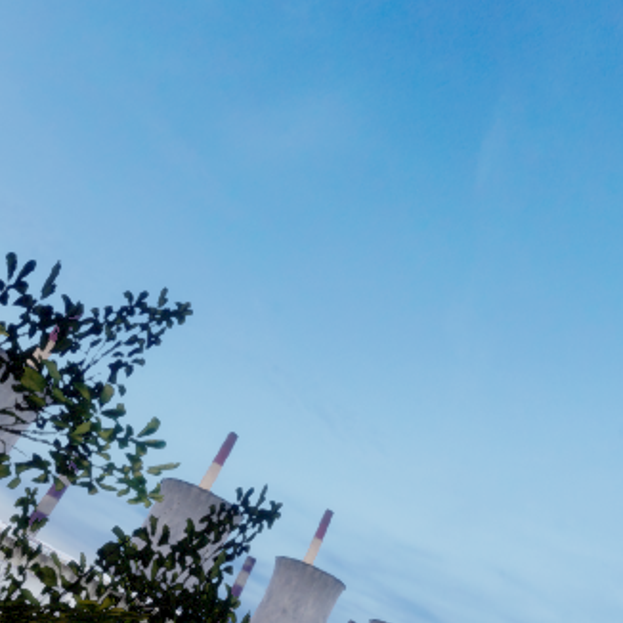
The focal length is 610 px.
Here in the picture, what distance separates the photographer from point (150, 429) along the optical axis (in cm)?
491

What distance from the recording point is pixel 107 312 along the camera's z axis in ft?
19.6

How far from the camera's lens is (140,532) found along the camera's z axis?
17.8ft

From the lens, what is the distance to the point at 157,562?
523 cm
